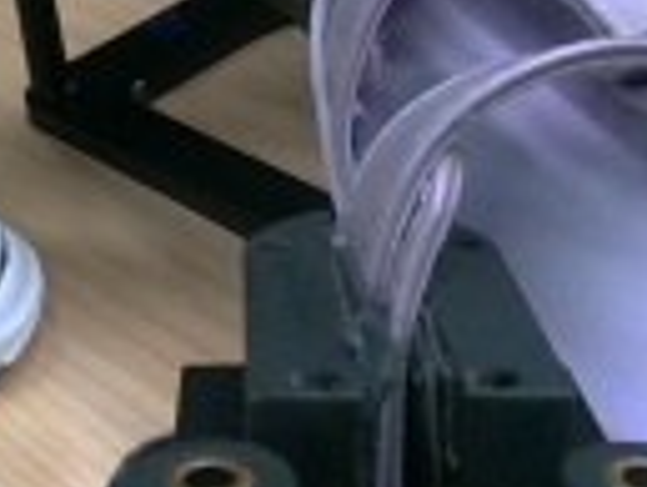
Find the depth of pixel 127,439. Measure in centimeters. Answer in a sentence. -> Along the camera's viewing axis, pixel 127,439 is 32.7 cm out.
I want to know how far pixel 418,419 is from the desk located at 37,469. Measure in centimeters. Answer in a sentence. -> A straight line from pixel 418,419 to the desk located at 37,469 would be 25.6 cm long.
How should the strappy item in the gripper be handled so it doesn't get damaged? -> Hold it firmly but gently, without pulling hard on the thin straps.
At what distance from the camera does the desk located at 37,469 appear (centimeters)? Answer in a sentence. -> The estimated depth of the desk located at 37,469 from the camera is 31.9 cm.
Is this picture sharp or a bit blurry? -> It's rather blurry, with soft edges and little fine detail.
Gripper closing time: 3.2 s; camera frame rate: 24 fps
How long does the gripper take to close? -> The gripper takes 3.2 s to close.
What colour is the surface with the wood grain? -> It's a light tan or beige.
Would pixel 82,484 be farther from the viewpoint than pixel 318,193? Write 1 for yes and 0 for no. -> 0
